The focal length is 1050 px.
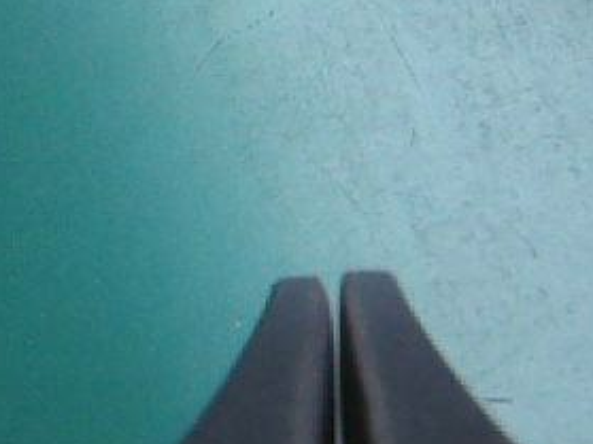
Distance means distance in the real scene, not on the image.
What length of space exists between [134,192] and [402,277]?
0.344 ft

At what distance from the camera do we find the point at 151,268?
39.0 centimetres

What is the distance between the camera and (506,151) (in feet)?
1.285

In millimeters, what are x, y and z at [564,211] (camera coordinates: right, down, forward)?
(97, -4, 383)

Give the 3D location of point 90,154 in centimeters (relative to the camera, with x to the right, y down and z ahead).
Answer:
(-7.9, -2.6, 40.5)

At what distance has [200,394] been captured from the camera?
1.229 ft

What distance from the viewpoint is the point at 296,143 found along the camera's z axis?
0.399 m

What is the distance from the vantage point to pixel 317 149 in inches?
15.66

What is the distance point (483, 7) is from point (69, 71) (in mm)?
167

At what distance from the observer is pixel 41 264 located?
0.393 metres

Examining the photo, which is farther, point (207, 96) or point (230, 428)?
point (207, 96)

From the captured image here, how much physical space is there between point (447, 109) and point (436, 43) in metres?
0.029

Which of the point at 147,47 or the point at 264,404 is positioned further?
the point at 147,47

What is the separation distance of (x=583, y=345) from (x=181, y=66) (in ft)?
0.599

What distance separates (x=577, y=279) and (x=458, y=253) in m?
0.042

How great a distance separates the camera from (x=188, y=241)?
391 millimetres

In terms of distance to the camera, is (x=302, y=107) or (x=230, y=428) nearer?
(x=230, y=428)

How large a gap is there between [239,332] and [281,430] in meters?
0.294

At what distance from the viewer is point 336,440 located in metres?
0.111

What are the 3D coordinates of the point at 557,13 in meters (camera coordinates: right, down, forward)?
(0.103, -0.082, 0.407)

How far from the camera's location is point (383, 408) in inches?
3.53
